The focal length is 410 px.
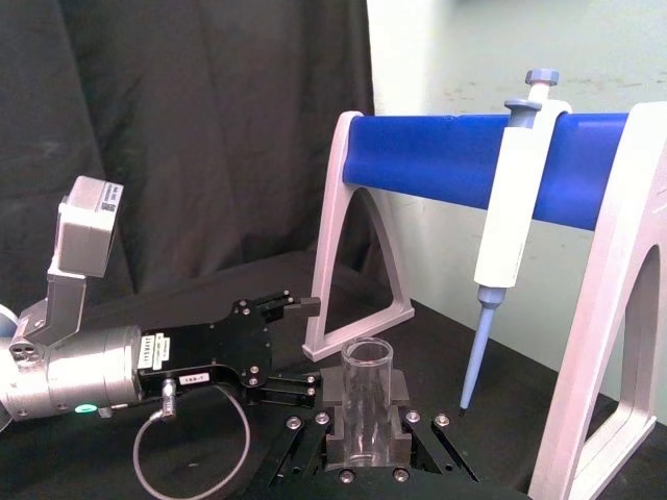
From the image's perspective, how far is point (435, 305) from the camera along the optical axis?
1049 mm

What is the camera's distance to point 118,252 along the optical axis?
66.3 centimetres

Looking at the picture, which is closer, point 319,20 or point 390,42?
point 319,20

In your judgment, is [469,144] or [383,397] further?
[469,144]

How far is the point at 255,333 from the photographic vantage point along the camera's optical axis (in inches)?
13.02

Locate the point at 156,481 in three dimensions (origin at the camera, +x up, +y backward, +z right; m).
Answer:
(-0.196, -0.344, -0.149)

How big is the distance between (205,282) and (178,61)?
14.31 inches

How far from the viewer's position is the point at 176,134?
66.6cm

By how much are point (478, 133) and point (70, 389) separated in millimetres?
341

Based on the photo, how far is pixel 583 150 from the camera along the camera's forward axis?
0.248m

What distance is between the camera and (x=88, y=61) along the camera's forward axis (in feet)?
1.887

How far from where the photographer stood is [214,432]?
1.288 feet

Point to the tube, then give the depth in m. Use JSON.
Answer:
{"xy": [367, 396], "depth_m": 0.137}

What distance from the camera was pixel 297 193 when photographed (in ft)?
2.648

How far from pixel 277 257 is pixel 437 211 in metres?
0.390

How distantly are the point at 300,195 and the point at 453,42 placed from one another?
0.409m

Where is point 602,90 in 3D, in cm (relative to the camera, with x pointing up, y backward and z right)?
(23.3, -59.0, 39.2)

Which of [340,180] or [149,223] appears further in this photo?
[149,223]
